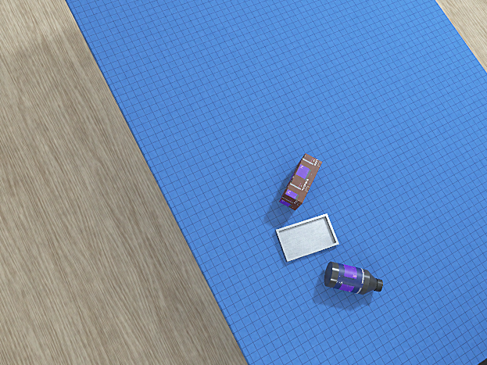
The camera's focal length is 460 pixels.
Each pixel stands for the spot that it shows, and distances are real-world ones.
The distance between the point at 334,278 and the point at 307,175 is 24.9 cm.
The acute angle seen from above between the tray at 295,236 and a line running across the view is 19°.
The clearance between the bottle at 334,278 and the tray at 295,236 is 3.5 cm.
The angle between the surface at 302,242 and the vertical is 90°.
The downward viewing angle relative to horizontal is 70°.
